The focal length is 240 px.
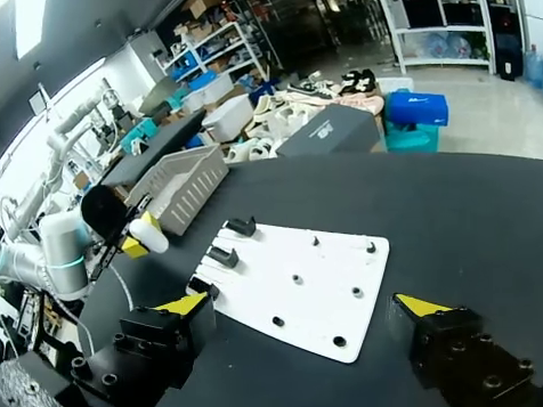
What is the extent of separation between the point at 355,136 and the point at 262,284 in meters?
0.610

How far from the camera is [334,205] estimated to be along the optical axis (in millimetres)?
364

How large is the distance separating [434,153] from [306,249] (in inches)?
10.63

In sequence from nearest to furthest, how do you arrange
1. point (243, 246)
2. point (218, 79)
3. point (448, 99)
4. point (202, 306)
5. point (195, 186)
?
point (202, 306) → point (243, 246) → point (195, 186) → point (448, 99) → point (218, 79)

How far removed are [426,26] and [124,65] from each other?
5.044 meters

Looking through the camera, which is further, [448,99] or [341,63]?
[341,63]

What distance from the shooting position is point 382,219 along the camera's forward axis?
0.304m

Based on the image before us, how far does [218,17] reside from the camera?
8.998 feet

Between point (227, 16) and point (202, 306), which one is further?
point (227, 16)

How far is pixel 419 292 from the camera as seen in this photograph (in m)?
0.214

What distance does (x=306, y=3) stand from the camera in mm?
3180

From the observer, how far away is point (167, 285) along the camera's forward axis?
1.405 ft

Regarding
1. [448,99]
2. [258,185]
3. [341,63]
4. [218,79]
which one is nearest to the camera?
[258,185]

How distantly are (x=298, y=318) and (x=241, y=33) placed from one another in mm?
3703

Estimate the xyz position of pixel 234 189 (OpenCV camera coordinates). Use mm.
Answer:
(-85, -31, 545)

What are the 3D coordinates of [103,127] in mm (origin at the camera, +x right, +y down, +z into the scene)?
(-1497, -663, 1658)

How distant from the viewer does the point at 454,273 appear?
203 millimetres

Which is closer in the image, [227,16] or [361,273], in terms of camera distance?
[361,273]

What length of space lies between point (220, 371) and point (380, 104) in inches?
43.14

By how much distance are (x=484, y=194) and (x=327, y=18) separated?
450.8cm

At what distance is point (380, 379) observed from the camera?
0.568 feet

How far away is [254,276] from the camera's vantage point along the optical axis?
335mm

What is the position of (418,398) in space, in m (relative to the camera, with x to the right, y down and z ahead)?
(0.131, 0.187, 0.139)
